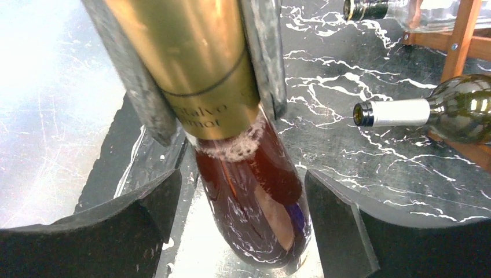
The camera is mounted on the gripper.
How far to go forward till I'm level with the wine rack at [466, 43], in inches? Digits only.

6.9

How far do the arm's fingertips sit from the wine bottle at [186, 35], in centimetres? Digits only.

10.2

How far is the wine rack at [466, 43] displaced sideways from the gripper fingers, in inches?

right 9.7

